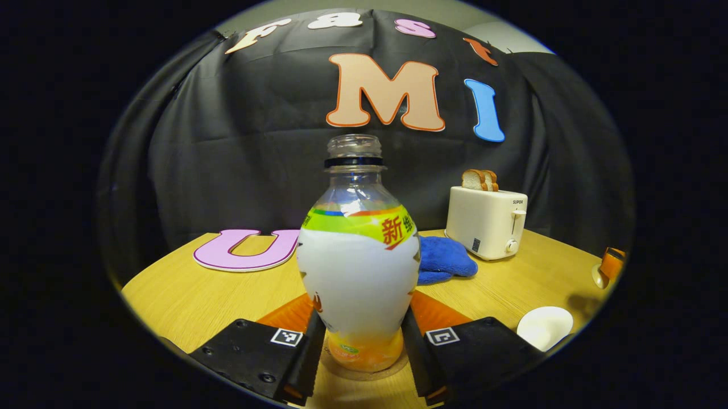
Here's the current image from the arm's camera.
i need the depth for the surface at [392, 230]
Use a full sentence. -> The distance from the camera to the surface at [392, 230] is 7.4 centimeters.
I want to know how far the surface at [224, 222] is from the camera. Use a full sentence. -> Along the camera's viewing axis, the surface at [224, 222] is 47.9 centimeters out.
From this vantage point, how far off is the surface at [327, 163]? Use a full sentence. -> Looking through the camera, the surface at [327, 163] is about 9.0 centimeters away.
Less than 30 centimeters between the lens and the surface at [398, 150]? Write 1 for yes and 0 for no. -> 0
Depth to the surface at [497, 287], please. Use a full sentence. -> The surface at [497, 287] appears at a camera distance of 22.1 centimeters.
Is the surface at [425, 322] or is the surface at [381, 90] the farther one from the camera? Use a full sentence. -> In this photo, of the surface at [425, 322] and the surface at [381, 90], the more distant one is the surface at [381, 90].
